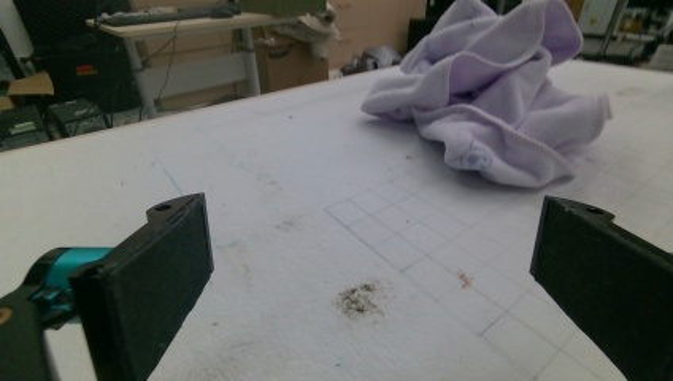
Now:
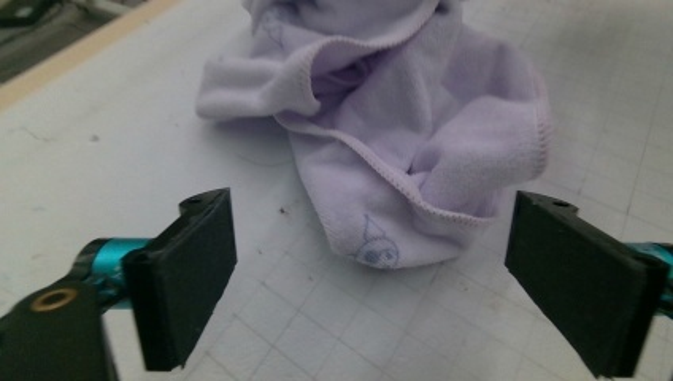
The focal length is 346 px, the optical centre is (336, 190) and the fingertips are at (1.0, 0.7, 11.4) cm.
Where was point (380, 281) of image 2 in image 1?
[474, 193]
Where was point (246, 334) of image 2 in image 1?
[375, 197]
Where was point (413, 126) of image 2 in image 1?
[508, 117]
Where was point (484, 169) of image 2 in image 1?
[558, 119]
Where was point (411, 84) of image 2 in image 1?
[512, 94]
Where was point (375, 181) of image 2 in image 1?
[480, 127]
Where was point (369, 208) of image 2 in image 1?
[475, 136]
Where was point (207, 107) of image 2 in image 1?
[371, 102]
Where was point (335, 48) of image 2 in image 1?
[466, 61]
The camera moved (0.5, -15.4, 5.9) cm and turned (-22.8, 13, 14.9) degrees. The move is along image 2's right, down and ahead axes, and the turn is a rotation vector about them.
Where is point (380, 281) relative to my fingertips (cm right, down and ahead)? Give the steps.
Same point in image 1: (474, 193)
Lens distortion: small
With the camera's turn undone = (474, 193) rotated by (22.8, -13, -14.9) degrees = (375, 26)
Shift in y = 26 − 281 = -255 px
Pixels from centre = 26 − 190 = -164 px
Depth = (focal length × move down − pixels from centre × move ahead) ÷ shift = (346 × (-15.4) − (-164) × 5.9) ÷ (-255) = (-5328.4 − (-967.6)) ÷ (-255) = -4360.8 ÷ (-255) = 17.1 cm
Right of the camera = (x − centre x) × depth ÷ focal length = (380 − 336) × 17.1 ÷ 346 = 2.2 cm
Down from the camera = (y − centre y) × depth ÷ focal length = (281 − 190) × 17.1 ÷ 346 = 4.5 cm
Offset = (right, down, depth) − fingertips = (2.2, 4.5, 17.1) − (1.0, 0.7, 11.4) = (1.2, 3.8, 5.7) cm
Between the fingers? no
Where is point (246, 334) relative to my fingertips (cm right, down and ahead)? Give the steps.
Same point in image 1: (375, 197)
Lens distortion: small
With the camera's turn undone = (375, 197) rotated by (22.8, -13, -14.9) degrees = (277, 53)
Shift in y = 53 − 334 = -281 px
Pixels from centre = 53 − 190 = -137 px
Depth = (focal length × move down − pixels from centre × move ahead) ÷ shift = (346 × (-15.4) − (-137) × 5.9) ÷ (-281) = (-5328.4 − (-808.3)) ÷ (-281) = -4520.1 ÷ (-281) = 16.1 cm
Right of the camera = (x − centre x) × depth ÷ focal length = (246 − 336) × 16.1 ÷ 346 = -4.2 cm
Down from the camera = (y − centre y) × depth ÷ focal length = (334 − 190) × 16.1 ÷ 346 = 6.7 cm
Offset = (right, down, depth) − fingertips = (-4.2, 6.7, 16.1) − (1.0, 0.7, 11.4) = (-5.2, 6.0, 4.7) cm
Between the fingers? no
